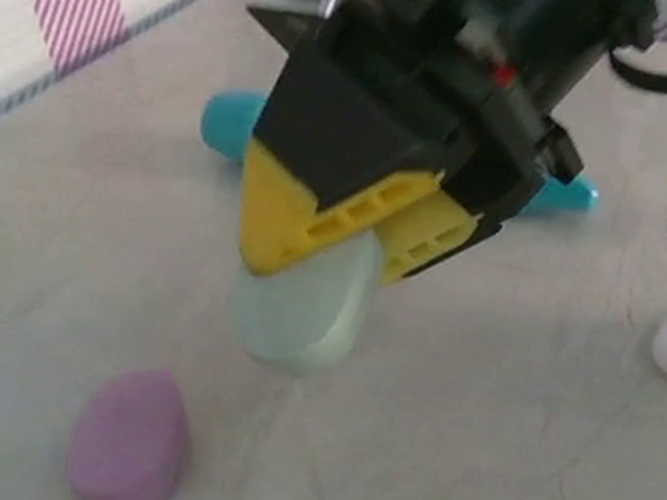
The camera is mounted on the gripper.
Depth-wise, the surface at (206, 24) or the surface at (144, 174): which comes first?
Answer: surface at (144, 174)
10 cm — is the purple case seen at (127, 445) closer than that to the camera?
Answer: Nope.
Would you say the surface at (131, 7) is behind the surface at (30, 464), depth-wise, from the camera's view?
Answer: Yep.
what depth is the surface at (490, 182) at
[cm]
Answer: 26.9
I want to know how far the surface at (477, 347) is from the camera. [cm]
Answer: 38.0
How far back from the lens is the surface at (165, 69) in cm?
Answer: 65.1
